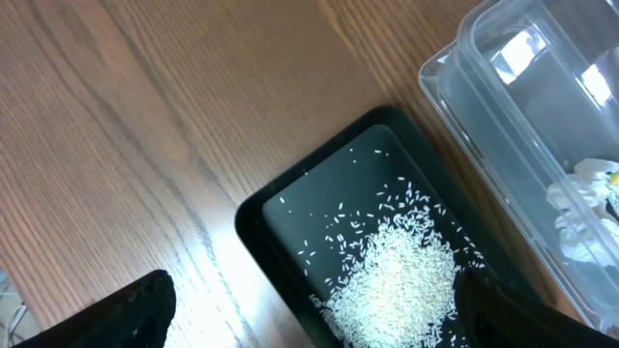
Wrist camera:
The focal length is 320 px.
The camera is separated from the point at column 111, row 110 by 0.341 m.
From the lens, the point at column 287, row 206 is about 0.325 m away.
From where the picture was taken, the point at column 437, row 240 is about 0.315 m away.
The point at column 30, row 102 sits 0.348 m from the camera.
Relative to the camera, the point at column 62, row 186 sits at a depth of 0.344 m.
From where the picture was taken, the point at column 382, row 76 is about 0.323 m away.
